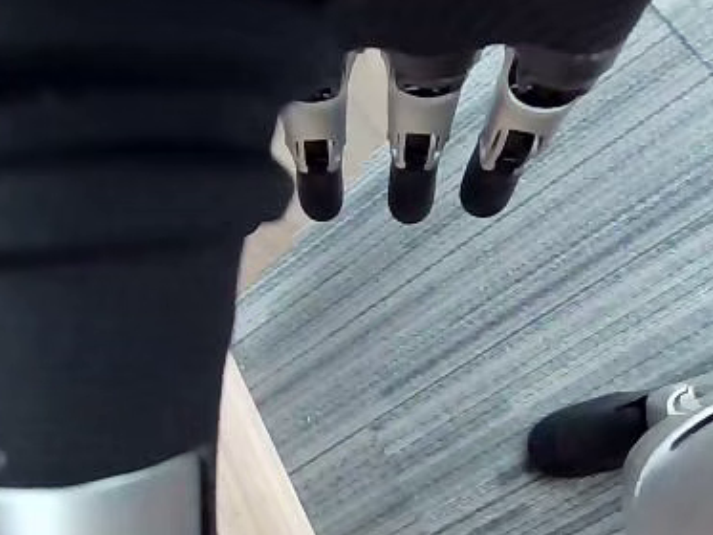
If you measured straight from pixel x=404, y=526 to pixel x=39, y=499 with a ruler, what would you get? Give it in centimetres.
Estimated: 61.3 cm.
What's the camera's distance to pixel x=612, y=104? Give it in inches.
Roughly 26.4 in from the viewpoint.
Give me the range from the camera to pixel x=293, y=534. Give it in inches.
Depth: 23.8 in.
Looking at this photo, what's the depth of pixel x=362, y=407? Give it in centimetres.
Approximately 66.2 cm.
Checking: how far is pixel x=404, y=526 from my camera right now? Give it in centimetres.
60.1 cm from the camera.
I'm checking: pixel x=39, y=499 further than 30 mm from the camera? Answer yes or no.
Yes
